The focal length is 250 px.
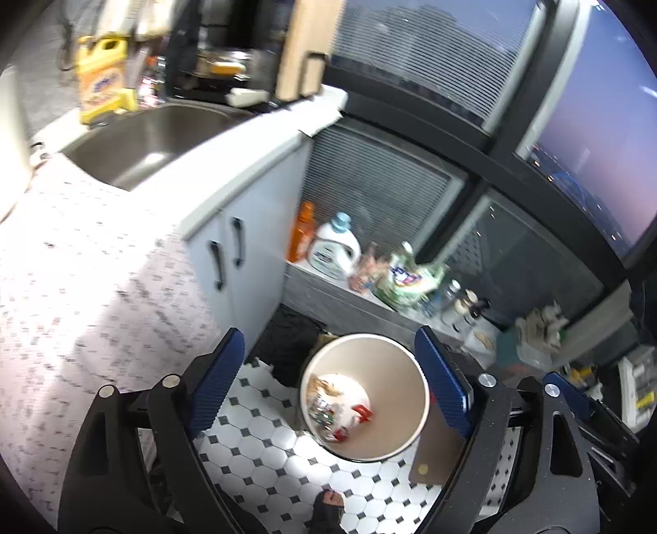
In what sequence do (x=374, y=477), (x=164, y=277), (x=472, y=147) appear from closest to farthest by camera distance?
1. (x=164, y=277)
2. (x=472, y=147)
3. (x=374, y=477)

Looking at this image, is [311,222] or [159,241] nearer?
[159,241]

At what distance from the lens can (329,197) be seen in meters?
0.856

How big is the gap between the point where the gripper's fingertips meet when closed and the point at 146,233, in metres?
0.213

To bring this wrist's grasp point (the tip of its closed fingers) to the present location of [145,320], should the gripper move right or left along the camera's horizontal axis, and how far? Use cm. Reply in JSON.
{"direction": "left", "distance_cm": 20.7}

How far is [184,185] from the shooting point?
0.269 m

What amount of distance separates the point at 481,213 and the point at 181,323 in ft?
2.669

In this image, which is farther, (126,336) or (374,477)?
(374,477)

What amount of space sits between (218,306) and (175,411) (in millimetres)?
459

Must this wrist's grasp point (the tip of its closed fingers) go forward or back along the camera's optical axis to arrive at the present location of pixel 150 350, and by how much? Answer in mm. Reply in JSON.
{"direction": "forward", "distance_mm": 116}

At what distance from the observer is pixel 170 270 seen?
0.820 ft

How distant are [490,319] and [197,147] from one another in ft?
3.982

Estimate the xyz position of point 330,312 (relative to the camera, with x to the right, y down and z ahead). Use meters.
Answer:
(0.009, 0.215, 1.082)

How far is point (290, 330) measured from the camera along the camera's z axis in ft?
3.686

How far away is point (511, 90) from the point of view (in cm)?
41.2

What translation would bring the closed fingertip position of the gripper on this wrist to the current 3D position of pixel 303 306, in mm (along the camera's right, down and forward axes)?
(-112, 161, 991)

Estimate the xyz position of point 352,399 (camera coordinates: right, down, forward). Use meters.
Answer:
(0.065, 0.359, 0.593)

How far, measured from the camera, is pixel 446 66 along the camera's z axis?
0.452m

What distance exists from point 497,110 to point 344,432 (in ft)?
3.093

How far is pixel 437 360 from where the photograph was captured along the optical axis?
0.088 m

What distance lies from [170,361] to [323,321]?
34.77 inches

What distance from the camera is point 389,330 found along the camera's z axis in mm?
1029

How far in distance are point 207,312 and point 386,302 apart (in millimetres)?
684

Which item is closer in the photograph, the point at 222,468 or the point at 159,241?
the point at 159,241

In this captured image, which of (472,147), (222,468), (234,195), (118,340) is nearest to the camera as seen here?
(118,340)

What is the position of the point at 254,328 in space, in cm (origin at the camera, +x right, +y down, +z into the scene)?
(-27.2, 24.4, 89.0)

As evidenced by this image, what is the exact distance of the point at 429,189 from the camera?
2.281 feet
